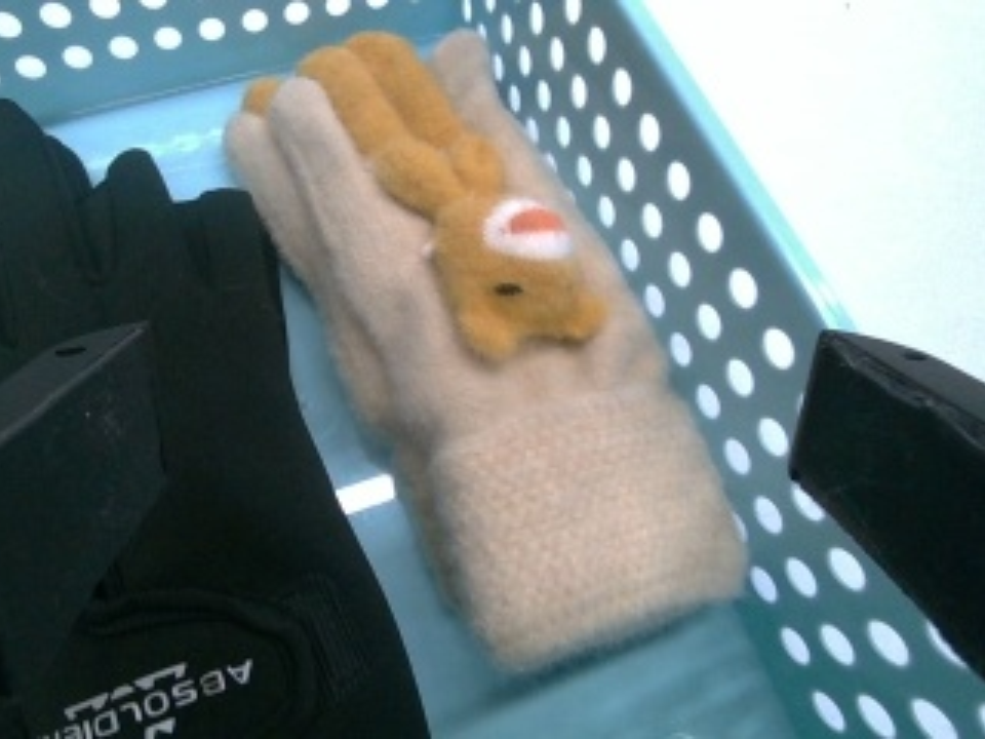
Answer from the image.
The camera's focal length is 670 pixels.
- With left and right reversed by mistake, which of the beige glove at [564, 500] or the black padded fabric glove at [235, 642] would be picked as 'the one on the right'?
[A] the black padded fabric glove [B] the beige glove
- [A] the black padded fabric glove
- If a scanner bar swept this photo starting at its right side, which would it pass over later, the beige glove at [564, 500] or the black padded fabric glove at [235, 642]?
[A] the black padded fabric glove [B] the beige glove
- [A] the black padded fabric glove
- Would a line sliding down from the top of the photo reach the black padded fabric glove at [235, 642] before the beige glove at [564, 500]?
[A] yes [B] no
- [B] no
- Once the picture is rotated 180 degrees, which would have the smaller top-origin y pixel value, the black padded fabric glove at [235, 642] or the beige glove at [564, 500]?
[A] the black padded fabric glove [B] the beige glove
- [A] the black padded fabric glove
